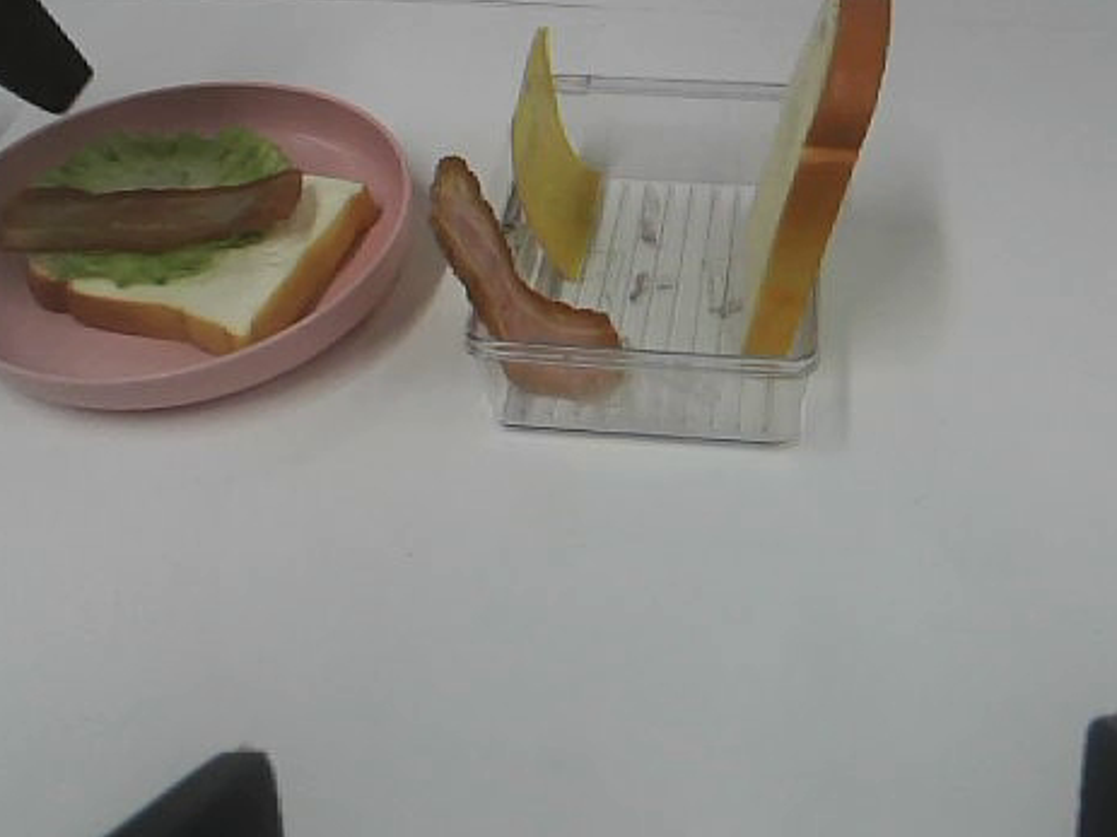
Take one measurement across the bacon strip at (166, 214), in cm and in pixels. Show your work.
True size ≈ 12.4 cm
Edges: (2, 225), (296, 206)
Size in pixels = sqrt((296 - 2)^2 + (225 - 206)^2) = 295 px
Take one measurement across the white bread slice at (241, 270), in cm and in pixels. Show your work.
True size ≈ 12.3 cm
Edges: (82, 320), (361, 234)
Size in pixels = sqrt((361 - 82)^2 + (320 - 234)^2) = 292 px
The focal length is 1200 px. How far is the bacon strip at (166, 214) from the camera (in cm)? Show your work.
Depth = focal length * true size / size in pixels = 1200 * 12.4 / 295 = 50.4 cm
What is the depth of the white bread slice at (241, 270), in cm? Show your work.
Depth = focal length * true size / size in pixels = 1200 * 12.3 / 292 = 50.5 cm
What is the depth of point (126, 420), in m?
0.492
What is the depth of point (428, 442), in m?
0.483
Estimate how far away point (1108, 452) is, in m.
0.475
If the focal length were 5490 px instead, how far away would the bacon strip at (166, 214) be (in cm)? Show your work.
Depth = focal length * true size / size in pixels = 5490 * 12.4 / 295 = 230.8 cm
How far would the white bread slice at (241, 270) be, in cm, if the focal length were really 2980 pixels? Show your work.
Depth = focal length * true size / size in pixels = 2980 * 12.3 / 292 = 125.5 cm
